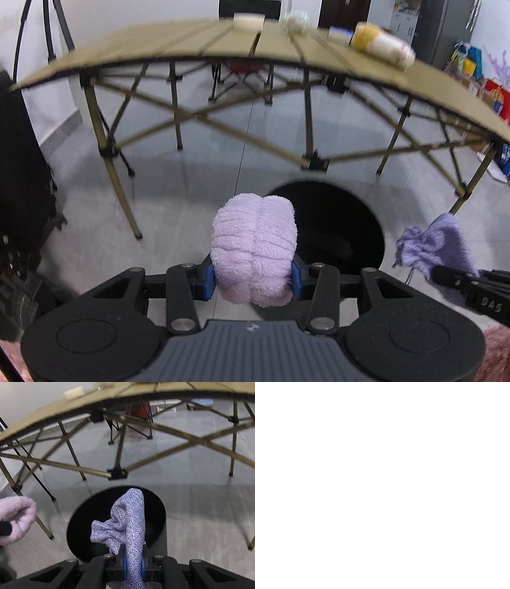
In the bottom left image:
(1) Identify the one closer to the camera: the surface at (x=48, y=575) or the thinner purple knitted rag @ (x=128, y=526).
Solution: The surface at (x=48, y=575).
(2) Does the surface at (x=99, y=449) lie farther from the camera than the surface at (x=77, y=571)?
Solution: Yes.
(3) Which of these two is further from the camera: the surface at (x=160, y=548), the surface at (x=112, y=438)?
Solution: The surface at (x=112, y=438).
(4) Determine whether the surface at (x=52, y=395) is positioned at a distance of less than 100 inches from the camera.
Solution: Yes.
